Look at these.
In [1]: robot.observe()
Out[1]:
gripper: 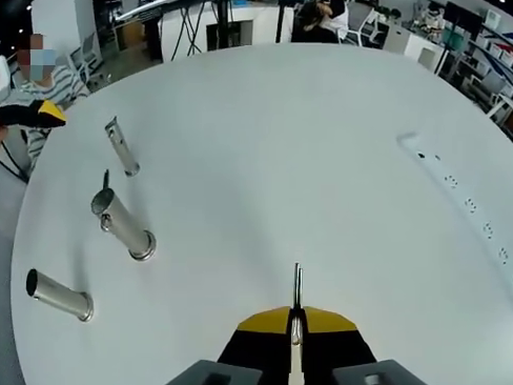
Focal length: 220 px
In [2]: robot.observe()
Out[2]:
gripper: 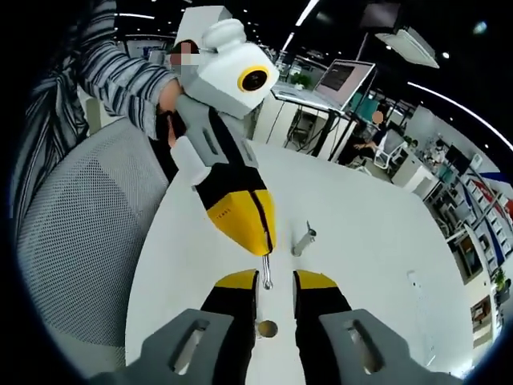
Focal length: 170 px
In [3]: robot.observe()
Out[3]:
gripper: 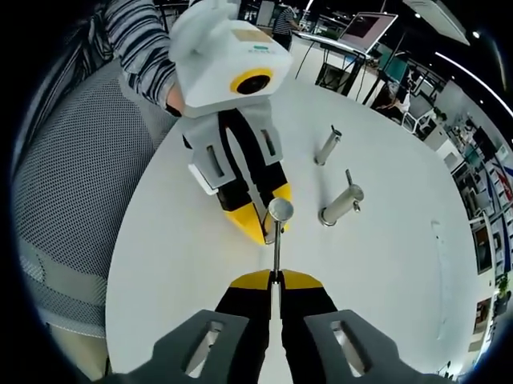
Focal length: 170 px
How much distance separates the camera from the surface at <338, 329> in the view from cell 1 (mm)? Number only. 75
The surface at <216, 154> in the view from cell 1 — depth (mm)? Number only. 227
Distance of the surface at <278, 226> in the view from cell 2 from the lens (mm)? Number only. 305
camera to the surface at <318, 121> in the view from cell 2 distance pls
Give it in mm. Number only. 2063
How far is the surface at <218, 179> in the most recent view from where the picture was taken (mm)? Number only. 126
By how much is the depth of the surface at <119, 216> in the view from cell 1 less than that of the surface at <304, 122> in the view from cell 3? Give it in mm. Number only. 184
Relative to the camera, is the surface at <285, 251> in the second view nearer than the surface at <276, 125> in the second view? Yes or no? yes
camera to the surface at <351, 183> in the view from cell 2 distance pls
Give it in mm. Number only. 516
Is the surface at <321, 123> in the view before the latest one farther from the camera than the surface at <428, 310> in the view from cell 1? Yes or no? yes
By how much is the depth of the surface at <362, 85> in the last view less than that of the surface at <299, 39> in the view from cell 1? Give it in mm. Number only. 417
